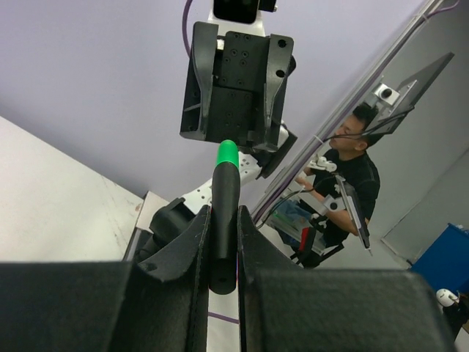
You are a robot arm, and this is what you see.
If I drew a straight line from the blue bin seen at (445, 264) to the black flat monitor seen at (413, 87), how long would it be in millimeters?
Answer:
1896mm
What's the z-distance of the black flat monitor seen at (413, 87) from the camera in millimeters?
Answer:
655mm
